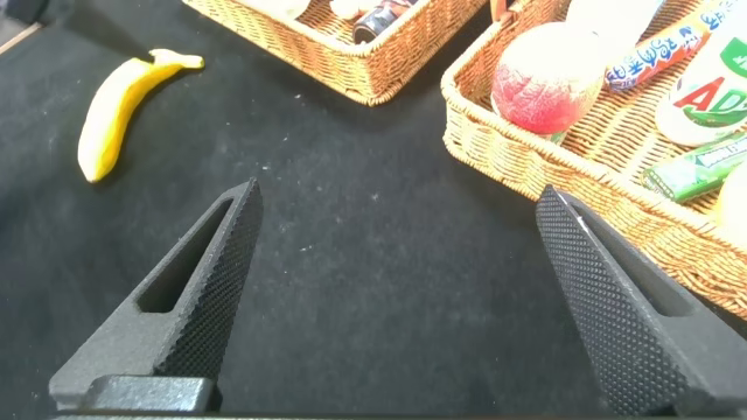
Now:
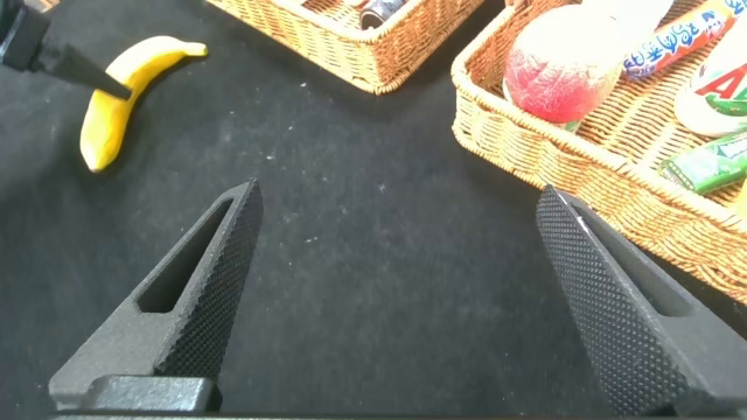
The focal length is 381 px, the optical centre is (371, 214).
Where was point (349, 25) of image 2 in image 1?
[342, 38]
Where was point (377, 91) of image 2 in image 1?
[370, 103]
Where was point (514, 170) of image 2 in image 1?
[503, 180]
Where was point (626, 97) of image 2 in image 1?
[609, 108]
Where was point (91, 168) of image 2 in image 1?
[89, 179]
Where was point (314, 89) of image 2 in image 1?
[308, 100]
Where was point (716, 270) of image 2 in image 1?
[695, 275]
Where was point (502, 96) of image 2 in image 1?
[490, 108]
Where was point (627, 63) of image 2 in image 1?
[610, 76]
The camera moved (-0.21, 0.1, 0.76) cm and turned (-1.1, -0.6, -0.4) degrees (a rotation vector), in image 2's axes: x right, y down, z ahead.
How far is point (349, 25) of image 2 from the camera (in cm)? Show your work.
Match in image 1: (342, 38)
Lens distortion: small
Corrected for the turn = (342, 38) rotated by (1.1, 0.6, 0.4) degrees = (347, 29)
Disparity in y = 29 - 25 = 4 px, too small to triangulate
Estimated depth: about 41.3 cm
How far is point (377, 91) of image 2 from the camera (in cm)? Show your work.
Match in image 1: (370, 103)
Lens distortion: small
Corrected for the turn = (370, 103) rotated by (1.1, 0.6, 0.4) degrees = (375, 95)
Disparity in y = 95 - 91 = 4 px, too small to triangulate
Estimated depth: about 36.3 cm
